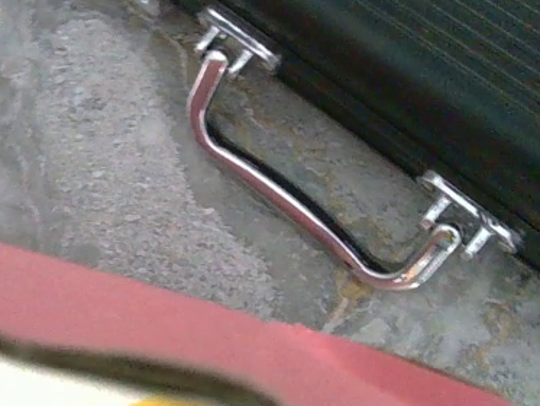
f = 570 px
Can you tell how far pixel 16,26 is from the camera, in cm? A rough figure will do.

It's about 23cm away.

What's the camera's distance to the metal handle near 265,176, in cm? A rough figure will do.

Somewhere near 20cm.

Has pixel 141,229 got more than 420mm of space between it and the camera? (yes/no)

no

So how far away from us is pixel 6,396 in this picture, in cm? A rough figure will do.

Somewhere near 17cm.

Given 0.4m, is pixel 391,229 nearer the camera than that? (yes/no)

yes

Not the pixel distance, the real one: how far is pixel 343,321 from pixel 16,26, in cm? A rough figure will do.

roughly 18cm

